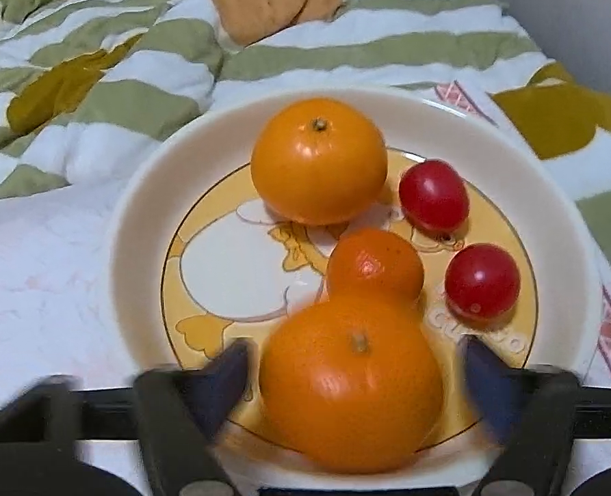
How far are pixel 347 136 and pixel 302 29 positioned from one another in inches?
22.75

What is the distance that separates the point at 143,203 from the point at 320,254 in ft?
0.266

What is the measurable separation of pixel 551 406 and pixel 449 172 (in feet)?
0.516

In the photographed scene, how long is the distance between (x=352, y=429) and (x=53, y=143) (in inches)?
19.15

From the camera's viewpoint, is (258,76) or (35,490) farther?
(258,76)

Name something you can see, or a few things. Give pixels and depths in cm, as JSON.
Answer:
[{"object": "plate", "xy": [132, 234], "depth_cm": 20.5}, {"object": "small mandarin", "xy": [375, 268], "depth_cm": 18.5}, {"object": "large orange", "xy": [351, 388], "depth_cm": 13.7}]

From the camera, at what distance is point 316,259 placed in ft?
0.738

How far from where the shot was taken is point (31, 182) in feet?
1.510

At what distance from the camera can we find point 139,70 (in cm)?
56.3

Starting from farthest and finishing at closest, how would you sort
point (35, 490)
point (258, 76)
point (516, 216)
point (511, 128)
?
1. point (258, 76)
2. point (511, 128)
3. point (516, 216)
4. point (35, 490)

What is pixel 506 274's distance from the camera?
0.622 ft

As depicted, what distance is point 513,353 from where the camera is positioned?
0.194 m

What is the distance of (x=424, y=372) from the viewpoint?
0.467 feet

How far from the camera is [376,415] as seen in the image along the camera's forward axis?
135 millimetres

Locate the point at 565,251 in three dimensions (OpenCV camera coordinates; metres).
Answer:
(0.112, 0.002, 0.202)

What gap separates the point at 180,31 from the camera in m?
0.622

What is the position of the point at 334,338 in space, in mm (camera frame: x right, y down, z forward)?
(8, 26, 145)

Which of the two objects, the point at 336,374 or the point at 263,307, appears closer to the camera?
the point at 336,374
